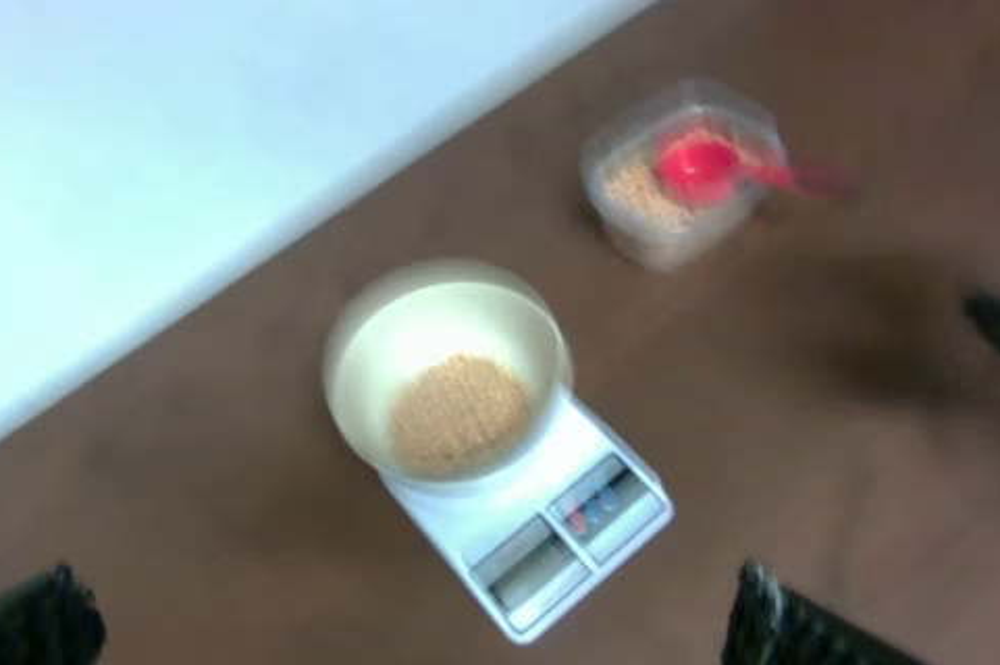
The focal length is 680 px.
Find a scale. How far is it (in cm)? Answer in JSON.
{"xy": [574, 543], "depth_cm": 48.2}
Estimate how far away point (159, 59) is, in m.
0.532
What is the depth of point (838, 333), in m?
0.551
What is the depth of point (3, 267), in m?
0.555
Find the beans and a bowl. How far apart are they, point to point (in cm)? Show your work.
Beans: pixel (460, 410), depth ≈ 52.4 cm
Bowl: pixel (364, 337), depth ≈ 51.3 cm
Offset across the image ≈ 9.2 cm
Depth offset = 52.4 − 51.3 = 1.1 cm
Distance = √(offset across the image² + depth offset²) = √(9.2² + 1.1²) = 9.3 cm
